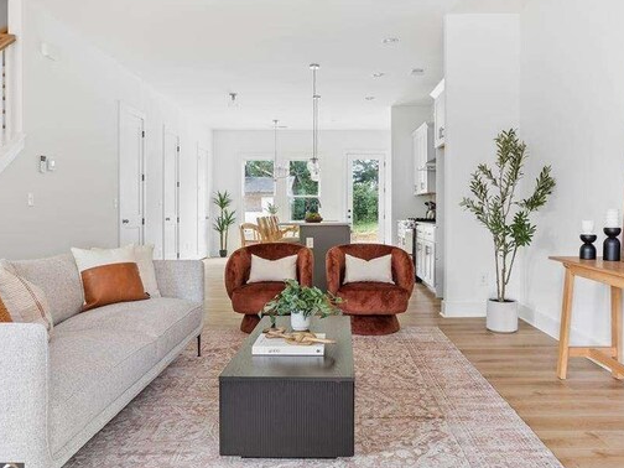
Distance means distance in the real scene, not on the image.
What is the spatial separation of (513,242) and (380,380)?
2.13m

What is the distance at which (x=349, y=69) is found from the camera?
6.86 metres

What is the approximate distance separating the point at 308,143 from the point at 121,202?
18.7 feet

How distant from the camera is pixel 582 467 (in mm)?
2170

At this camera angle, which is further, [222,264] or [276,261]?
[222,264]

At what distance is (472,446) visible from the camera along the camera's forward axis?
2389 mm

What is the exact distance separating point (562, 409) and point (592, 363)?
103cm

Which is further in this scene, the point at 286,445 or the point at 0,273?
the point at 0,273

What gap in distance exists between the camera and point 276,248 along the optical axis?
199 inches

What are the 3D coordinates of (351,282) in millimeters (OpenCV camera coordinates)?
(356, 443, 4753)

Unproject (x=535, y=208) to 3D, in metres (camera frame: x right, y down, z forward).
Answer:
(1.92, -0.22, 4.41)

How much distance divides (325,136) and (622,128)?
8.66 meters

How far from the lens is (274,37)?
5639 mm

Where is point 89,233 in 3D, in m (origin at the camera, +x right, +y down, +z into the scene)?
(-2.45, -0.01, 5.95)

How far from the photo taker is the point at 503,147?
182 inches

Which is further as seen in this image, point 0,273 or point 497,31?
point 497,31

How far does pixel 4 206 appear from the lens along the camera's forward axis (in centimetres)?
450

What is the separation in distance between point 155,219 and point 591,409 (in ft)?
21.9

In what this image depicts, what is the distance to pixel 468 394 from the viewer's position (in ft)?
10.0

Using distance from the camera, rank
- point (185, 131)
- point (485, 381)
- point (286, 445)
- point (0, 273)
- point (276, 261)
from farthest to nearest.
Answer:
point (185, 131)
point (276, 261)
point (485, 381)
point (0, 273)
point (286, 445)

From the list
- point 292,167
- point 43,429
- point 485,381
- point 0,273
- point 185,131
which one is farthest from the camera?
point 292,167

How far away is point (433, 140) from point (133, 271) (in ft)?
15.9

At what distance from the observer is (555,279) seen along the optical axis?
4.35m
